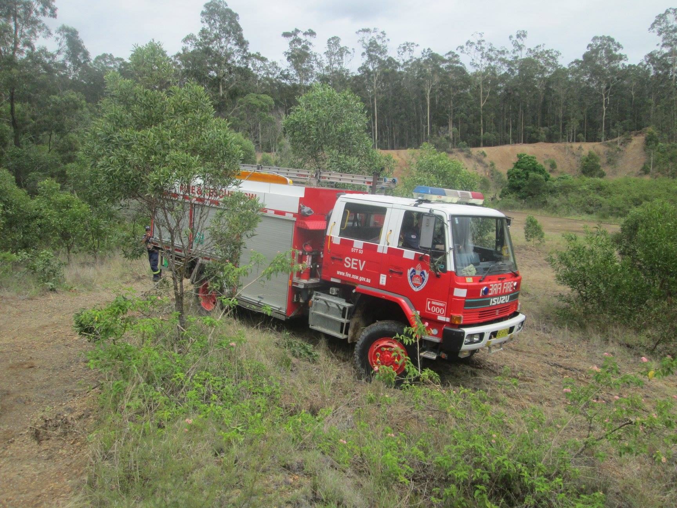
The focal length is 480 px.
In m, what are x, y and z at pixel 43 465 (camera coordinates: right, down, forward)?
(-2.30, 1.65, 3.77)

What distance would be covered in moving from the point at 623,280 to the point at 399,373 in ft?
16.0

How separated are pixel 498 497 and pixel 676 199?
2590 cm

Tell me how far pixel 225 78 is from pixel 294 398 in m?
38.7

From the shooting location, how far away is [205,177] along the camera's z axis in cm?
591

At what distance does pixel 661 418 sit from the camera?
3.68 metres

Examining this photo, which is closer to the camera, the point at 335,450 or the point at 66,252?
the point at 335,450

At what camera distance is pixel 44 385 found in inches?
207

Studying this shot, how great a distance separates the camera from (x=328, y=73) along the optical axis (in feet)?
153

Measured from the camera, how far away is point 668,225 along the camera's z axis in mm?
8188

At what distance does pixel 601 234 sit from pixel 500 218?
13.0 ft

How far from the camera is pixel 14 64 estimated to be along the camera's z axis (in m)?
26.2

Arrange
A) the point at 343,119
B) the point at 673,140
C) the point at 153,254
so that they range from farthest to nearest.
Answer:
the point at 673,140 → the point at 343,119 → the point at 153,254

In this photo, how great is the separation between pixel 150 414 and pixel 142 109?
3483 millimetres

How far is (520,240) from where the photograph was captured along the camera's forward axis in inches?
793

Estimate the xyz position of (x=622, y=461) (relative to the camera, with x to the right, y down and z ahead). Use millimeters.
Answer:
(2471, 1803, 4203)

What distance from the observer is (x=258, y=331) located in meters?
7.52

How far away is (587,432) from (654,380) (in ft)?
9.06

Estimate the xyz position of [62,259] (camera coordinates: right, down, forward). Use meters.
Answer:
(-7.90, 0.16, 13.80)

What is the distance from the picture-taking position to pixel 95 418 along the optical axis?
4.41 m

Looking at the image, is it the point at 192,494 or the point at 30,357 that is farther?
the point at 30,357

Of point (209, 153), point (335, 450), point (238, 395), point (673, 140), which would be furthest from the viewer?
point (673, 140)

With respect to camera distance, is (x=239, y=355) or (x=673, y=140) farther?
(x=673, y=140)
